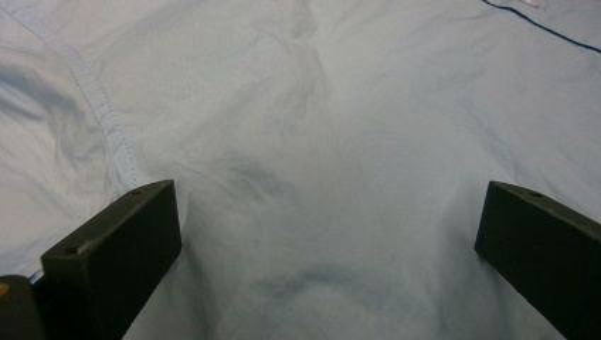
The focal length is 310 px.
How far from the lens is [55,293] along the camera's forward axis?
0.05 meters

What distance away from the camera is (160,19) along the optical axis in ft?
0.56

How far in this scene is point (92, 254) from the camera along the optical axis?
53 mm

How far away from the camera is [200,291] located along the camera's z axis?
0.12 metres

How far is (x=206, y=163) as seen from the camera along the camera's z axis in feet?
0.46

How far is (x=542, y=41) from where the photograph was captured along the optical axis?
0.17 meters

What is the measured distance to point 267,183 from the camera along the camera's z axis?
0.14 metres

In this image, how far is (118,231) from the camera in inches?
2.39
